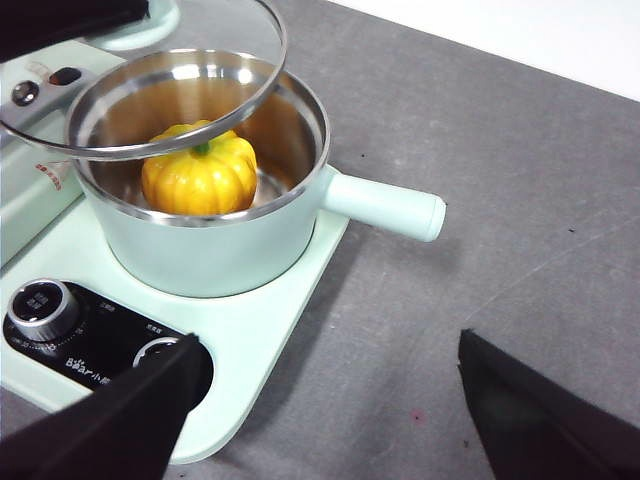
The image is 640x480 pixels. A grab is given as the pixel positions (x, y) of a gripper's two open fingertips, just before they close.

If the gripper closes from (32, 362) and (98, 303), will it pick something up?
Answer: No

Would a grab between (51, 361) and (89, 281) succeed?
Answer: No

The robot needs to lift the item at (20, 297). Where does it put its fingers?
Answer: [[13, 347], [82, 287]]

